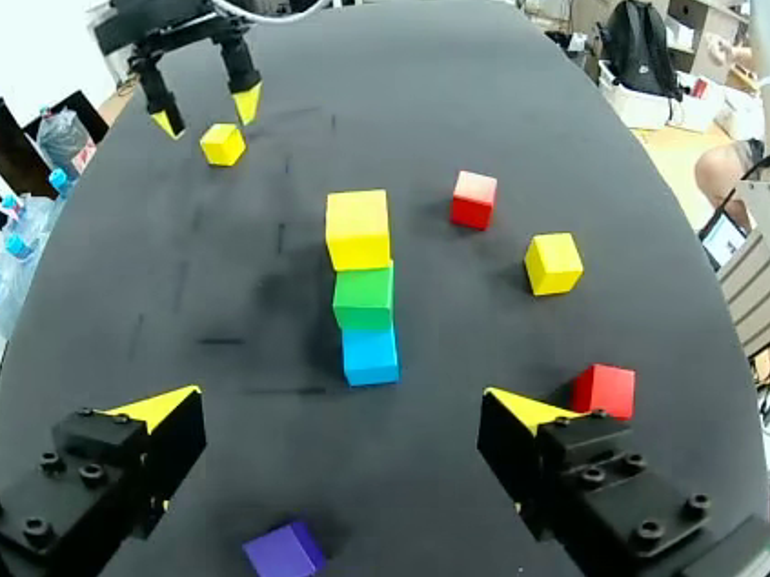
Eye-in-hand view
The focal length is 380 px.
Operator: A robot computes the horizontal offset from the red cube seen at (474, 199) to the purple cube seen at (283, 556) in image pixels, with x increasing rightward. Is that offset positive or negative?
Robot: negative
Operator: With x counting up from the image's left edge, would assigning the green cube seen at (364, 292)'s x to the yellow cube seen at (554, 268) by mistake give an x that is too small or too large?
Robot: too small
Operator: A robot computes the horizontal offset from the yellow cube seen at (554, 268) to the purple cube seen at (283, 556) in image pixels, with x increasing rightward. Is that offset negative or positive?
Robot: negative
